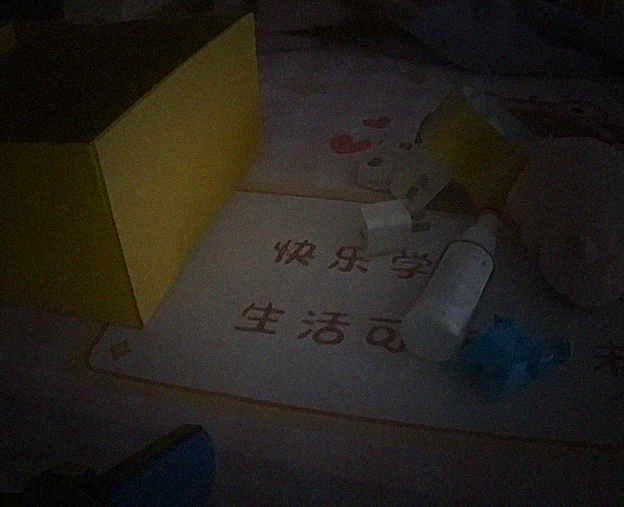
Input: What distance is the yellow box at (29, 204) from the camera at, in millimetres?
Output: 335
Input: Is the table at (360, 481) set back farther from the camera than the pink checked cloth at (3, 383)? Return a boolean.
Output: false
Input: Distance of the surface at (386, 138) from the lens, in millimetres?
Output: 536
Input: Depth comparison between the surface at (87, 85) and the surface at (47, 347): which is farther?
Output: surface at (87, 85)
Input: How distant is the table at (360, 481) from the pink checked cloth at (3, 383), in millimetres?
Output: 207
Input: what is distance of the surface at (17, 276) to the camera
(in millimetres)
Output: 375
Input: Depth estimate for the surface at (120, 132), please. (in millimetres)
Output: 323
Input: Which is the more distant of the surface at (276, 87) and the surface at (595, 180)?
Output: surface at (276, 87)
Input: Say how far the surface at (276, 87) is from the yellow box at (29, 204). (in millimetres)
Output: 348
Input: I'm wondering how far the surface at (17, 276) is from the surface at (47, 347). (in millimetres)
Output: 48
